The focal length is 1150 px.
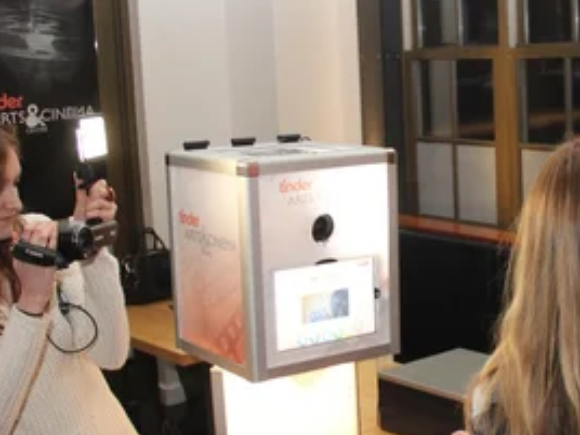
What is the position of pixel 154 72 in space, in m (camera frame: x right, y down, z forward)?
(-0.68, -0.74, 5.93)

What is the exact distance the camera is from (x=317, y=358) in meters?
2.37

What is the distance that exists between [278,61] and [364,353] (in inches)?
152

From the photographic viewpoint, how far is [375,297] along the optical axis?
7.98 ft

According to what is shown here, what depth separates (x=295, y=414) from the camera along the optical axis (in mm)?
2508

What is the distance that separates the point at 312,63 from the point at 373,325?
3.79 meters

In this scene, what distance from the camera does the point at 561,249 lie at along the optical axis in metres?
1.34

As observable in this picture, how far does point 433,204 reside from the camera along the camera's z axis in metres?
5.77

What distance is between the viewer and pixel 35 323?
7.17 feet

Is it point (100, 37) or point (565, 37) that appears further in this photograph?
point (100, 37)

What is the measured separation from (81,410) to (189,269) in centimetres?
37

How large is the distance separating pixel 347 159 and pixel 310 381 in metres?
0.50

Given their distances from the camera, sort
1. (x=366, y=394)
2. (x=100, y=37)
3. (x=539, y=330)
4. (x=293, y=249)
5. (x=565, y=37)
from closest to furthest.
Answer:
(x=539, y=330), (x=293, y=249), (x=366, y=394), (x=565, y=37), (x=100, y=37)

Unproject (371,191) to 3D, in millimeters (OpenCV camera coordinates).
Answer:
(171, -55, 2417)

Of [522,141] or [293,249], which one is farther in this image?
[522,141]

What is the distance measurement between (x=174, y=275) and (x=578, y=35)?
285 centimetres

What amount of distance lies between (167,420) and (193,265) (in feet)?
9.31

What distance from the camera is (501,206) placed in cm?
530

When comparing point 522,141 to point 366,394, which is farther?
point 522,141

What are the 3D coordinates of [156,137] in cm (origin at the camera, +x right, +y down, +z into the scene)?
(-68, -41, 599)

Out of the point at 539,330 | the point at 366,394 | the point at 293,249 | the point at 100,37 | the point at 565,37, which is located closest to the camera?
the point at 539,330

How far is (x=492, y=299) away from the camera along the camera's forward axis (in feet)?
15.1

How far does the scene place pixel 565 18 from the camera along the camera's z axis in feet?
16.0
